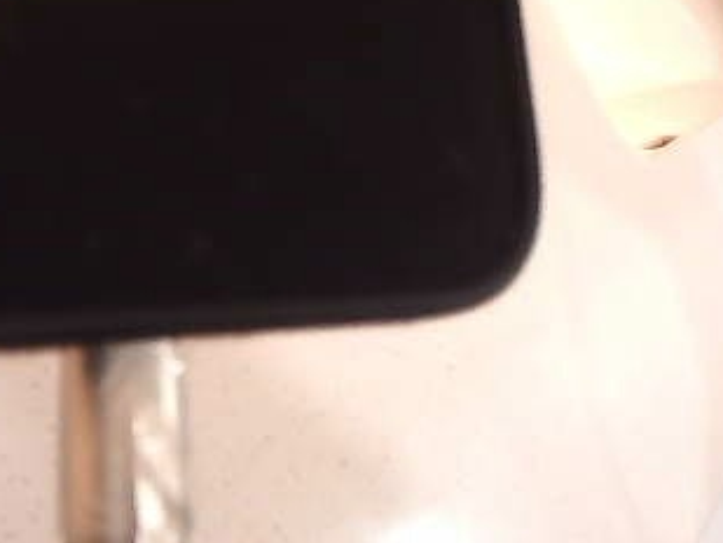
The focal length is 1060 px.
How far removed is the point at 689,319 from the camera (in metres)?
0.471

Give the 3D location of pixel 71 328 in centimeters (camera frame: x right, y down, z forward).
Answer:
(-2.1, 0.4, 7.4)

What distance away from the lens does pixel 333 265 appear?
8.6 centimetres

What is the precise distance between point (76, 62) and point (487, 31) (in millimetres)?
41

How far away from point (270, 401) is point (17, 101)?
19.2cm

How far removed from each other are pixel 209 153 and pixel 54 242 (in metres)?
0.015

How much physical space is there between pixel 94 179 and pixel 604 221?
0.396 metres

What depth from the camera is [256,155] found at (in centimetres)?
8.5

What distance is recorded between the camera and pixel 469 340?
348 millimetres

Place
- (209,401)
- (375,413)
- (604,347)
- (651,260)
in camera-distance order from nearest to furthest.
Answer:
(209,401), (375,413), (604,347), (651,260)

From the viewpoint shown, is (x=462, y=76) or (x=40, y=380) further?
(x=40, y=380)

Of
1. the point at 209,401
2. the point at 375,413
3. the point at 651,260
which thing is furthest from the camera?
the point at 651,260

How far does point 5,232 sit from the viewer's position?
0.238ft

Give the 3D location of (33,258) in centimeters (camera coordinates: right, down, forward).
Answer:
(-2.3, -0.1, 7.3)

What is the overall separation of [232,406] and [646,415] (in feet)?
0.707

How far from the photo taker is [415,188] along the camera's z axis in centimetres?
9.3

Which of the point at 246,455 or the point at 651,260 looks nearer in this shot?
the point at 246,455

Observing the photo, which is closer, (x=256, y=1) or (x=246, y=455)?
(x=256, y=1)

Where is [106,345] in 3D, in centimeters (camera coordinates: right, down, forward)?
(-1.9, 0.5, 7.7)

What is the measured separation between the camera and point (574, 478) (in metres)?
0.362

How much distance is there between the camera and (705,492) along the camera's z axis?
430 mm

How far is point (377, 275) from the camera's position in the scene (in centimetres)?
8.8
